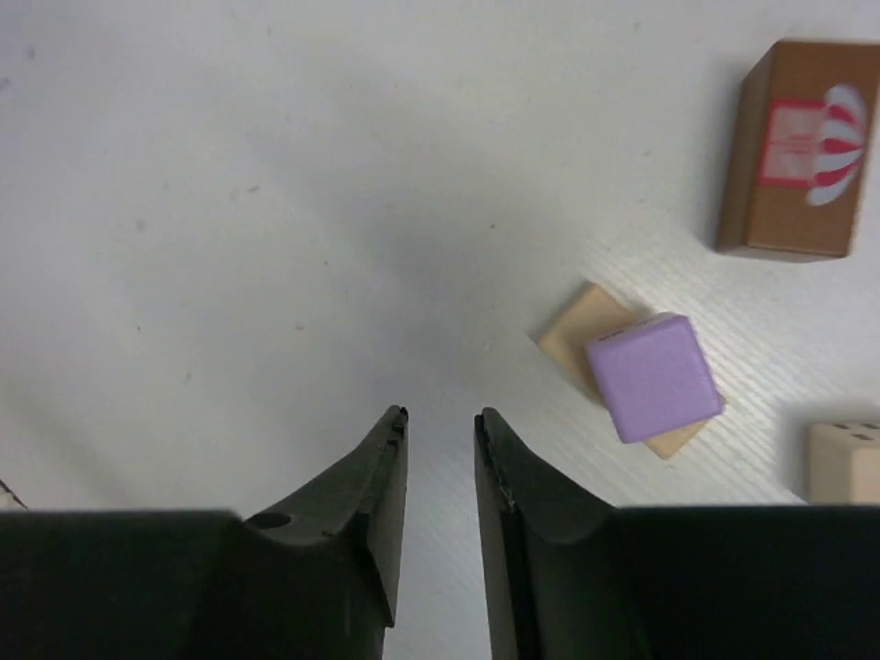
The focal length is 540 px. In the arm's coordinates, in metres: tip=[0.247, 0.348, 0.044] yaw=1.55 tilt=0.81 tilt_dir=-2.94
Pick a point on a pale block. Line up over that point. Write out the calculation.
Pale block: pixel (846, 464)
Spot straight below the gripper: (476, 386)
Offset right in the image ~ 0.116 m
Offset up in the image ~ -0.018 m
Image right, in the arm's axes = (cos(yaw), sin(yaw)) = (cos(1.55), sin(1.55)) = (0.021, 1.000)
Image up, in the arm's axes = (-sin(yaw), cos(yaw)) = (-1.000, 0.021)
Move = offset right * image right + offset up * image up = 0.116 * (0.021, 1.000) + (-0.018) * (-1.000, 0.021) = (0.020, 0.116) m
Goal = tip + move = (0.247, 0.348) + (0.020, 0.116) = (0.267, 0.464) m
Length of the move = sqrt(0.020**2 + 0.116**2) = 0.118 m
Lined up before the move (within 0.02 m)? 0.118 >= 0.02, so no
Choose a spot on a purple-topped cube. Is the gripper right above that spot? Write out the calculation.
Purple-topped cube: pixel (653, 376)
Spot straight below the gripper: (476, 386)
Offset right in the image ~ 0.058 m
Offset up in the image ~ 0.010 m
Image right, in the arm's axes = (cos(yaw), sin(yaw)) = (cos(1.55), sin(1.55)) = (0.021, 1.000)
Image up, in the arm's axes = (-sin(yaw), cos(yaw)) = (-1.000, 0.021)
Move = offset right * image right + offset up * image up = 0.058 * (0.021, 1.000) + 0.010 * (-1.000, 0.021) = (-0.009, 0.058) m
Goal = tip + move = (0.247, 0.348) + (-0.009, 0.058) = (0.238, 0.406) m
Length of the move = sqrt((-0.009)**2 + 0.058**2) = 0.059 m
Lined up (within 0.02 m)? 0.059 >= 0.02, so no
